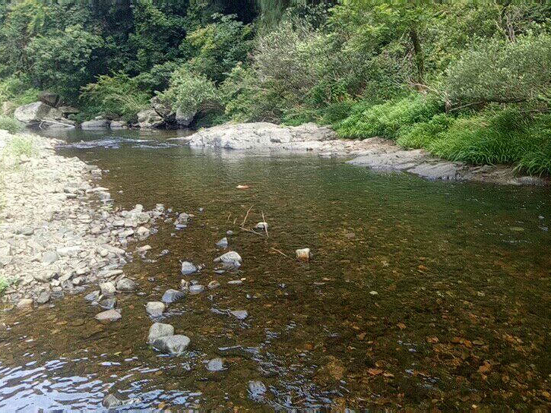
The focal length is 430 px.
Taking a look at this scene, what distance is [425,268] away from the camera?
204 inches

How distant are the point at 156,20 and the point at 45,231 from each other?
38957 millimetres

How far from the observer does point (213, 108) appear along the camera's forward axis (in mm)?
32562

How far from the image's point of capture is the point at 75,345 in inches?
153

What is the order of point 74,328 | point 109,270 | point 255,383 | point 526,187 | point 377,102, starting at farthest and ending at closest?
point 377,102
point 526,187
point 109,270
point 74,328
point 255,383

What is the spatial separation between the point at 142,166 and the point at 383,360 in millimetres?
12875

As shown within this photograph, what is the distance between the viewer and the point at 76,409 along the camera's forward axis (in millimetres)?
3058

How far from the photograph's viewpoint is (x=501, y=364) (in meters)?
3.23

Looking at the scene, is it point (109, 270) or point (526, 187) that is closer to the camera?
point (109, 270)

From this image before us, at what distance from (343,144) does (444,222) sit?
10.9 meters

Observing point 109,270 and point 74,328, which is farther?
point 109,270

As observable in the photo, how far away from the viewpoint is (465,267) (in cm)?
513

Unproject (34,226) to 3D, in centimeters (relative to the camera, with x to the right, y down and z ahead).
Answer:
(-379, 32, 701)

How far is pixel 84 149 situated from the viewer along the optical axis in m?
20.7

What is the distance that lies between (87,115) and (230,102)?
20.5 meters

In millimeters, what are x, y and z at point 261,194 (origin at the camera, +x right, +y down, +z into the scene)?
(-304, -271, 9881)

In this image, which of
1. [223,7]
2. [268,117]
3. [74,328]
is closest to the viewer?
[74,328]

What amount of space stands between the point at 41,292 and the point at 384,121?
13975 millimetres

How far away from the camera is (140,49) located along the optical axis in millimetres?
41848

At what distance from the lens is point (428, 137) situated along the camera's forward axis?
45.6 feet

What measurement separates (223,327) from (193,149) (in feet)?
56.7

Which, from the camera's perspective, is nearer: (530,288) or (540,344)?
(540,344)

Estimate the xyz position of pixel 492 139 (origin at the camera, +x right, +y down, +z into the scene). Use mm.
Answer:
(5835, -1811, 11081)
